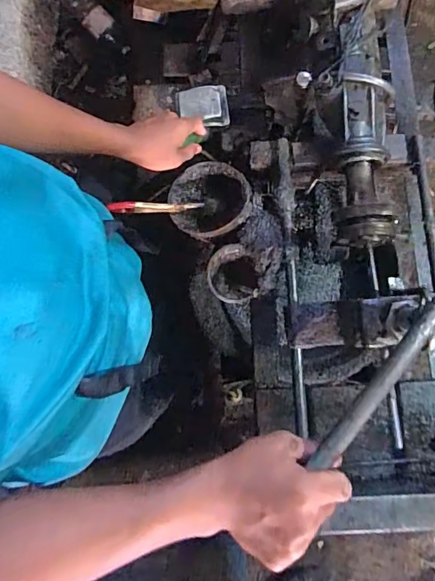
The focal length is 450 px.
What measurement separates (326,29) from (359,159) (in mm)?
201

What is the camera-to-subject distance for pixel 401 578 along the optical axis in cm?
130.8

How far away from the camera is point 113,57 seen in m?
1.36

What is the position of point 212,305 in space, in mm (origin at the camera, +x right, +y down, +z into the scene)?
(-9, 3, 1089)

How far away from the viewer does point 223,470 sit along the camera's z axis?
1.438ft

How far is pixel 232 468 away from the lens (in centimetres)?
43.8

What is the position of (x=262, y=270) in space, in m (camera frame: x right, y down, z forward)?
(0.067, -0.048, 0.663)

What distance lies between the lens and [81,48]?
1.35 m

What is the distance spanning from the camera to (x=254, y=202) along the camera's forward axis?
2.174ft

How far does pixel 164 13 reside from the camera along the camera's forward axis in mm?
1226

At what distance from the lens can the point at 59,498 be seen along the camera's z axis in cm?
42.8

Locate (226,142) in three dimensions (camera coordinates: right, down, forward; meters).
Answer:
(0.017, -0.273, 0.735)

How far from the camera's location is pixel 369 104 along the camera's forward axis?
1.898 ft
